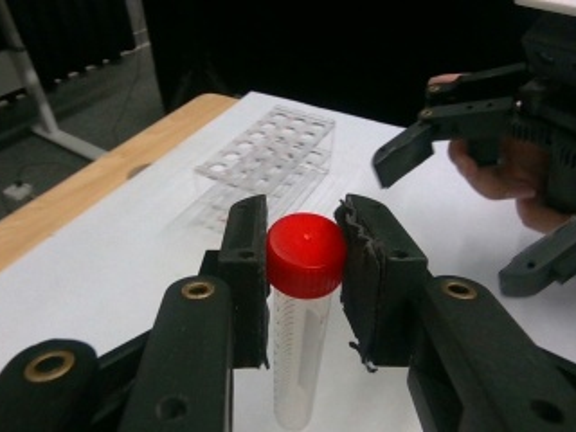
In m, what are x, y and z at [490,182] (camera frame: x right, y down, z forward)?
(0.125, -0.021, 0.247)

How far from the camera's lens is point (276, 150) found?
401mm

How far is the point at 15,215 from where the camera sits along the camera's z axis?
44.9 centimetres

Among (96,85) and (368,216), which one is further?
(96,85)

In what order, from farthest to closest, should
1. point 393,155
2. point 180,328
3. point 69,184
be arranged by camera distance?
point 69,184 > point 393,155 > point 180,328

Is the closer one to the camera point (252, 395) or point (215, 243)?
point (252, 395)

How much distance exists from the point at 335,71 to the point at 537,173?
102.2cm

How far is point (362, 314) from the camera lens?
0.279 feet

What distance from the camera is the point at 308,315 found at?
99 mm

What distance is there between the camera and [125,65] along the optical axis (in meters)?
2.33

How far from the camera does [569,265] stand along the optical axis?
16.9 centimetres

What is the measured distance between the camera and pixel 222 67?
1.56 metres

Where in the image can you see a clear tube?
[301,359]

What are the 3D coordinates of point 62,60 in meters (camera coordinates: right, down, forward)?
(-1.233, -0.851, 2.060)

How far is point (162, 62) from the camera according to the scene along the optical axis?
57.17 inches

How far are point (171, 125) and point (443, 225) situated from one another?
0.43 meters

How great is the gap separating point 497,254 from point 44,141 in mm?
1856

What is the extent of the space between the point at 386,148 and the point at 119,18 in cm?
255.2
